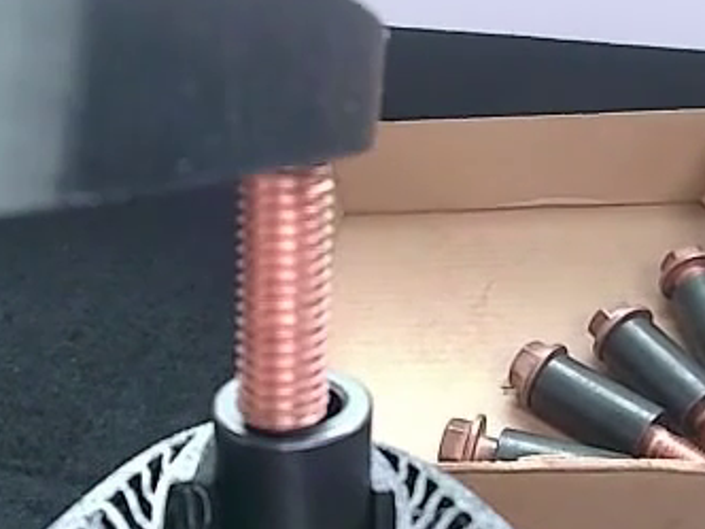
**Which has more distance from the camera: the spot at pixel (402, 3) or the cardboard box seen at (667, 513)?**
The spot at pixel (402, 3)

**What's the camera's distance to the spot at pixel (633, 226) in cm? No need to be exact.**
Around 36 cm

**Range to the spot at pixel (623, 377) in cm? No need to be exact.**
Around 30 cm

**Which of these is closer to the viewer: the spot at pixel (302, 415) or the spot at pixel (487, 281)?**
The spot at pixel (302, 415)

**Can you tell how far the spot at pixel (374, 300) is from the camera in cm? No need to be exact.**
Around 34 cm

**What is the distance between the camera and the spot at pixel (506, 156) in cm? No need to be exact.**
Around 37 cm

